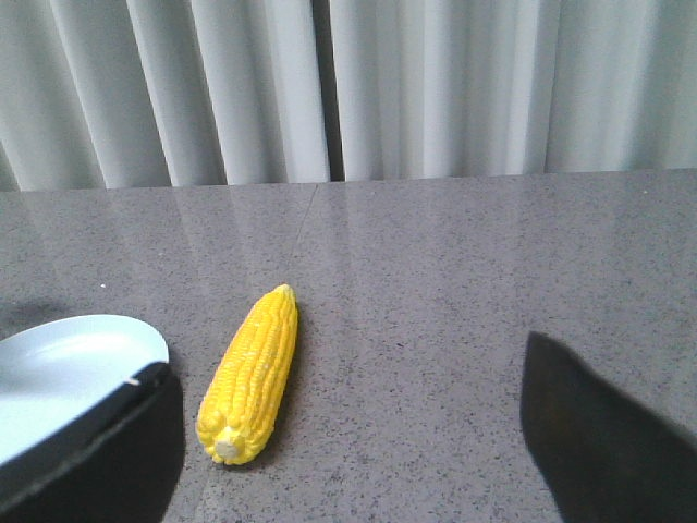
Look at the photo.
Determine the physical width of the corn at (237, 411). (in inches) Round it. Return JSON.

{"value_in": 2}

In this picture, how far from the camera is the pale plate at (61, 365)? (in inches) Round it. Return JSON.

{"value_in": 18}

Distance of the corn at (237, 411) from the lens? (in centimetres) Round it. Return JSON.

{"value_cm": 34}

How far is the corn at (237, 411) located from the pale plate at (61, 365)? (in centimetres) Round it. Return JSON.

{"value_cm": 21}

